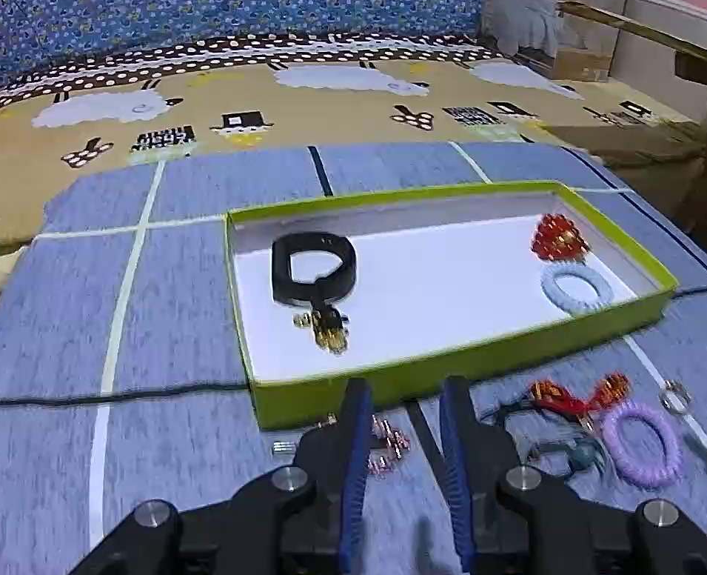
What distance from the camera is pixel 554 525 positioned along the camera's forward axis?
6.1 cm

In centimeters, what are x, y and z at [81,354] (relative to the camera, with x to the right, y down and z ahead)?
(-15.8, 3.9, 22.9)

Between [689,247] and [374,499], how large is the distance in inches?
14.94

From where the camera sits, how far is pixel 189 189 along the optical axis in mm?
379

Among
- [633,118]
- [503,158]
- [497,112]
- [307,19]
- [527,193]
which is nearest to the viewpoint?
[527,193]

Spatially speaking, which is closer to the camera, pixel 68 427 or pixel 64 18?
pixel 68 427

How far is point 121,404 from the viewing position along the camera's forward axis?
0.21 metres

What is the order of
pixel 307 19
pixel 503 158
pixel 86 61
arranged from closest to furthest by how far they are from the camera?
1. pixel 503 158
2. pixel 86 61
3. pixel 307 19

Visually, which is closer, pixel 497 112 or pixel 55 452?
pixel 55 452

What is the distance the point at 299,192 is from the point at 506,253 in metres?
0.18

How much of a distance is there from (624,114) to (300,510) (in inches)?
47.98

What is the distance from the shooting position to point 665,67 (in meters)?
1.06

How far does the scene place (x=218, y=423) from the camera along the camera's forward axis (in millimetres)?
205

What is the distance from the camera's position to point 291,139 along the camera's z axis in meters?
0.65

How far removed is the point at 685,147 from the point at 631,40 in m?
0.67

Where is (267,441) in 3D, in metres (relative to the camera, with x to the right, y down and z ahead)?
(-0.041, 0.070, 0.200)

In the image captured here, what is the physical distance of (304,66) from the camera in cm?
104.4

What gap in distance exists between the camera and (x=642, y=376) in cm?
23.2

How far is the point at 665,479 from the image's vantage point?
0.17m

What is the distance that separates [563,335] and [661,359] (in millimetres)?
86

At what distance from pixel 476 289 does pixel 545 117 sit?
732 mm

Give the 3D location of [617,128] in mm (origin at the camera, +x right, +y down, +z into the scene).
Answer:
(563, -344, 822)

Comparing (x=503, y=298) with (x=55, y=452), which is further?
(x=503, y=298)
